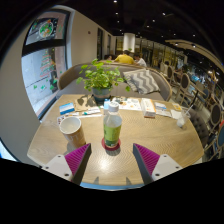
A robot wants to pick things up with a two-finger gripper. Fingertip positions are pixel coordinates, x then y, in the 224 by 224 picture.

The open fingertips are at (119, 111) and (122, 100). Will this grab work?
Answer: No

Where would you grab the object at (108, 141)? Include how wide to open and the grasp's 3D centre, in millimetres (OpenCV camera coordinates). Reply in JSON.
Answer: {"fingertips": [[103, 115], [123, 109]], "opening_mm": 71, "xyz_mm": [4, 4, 276]}

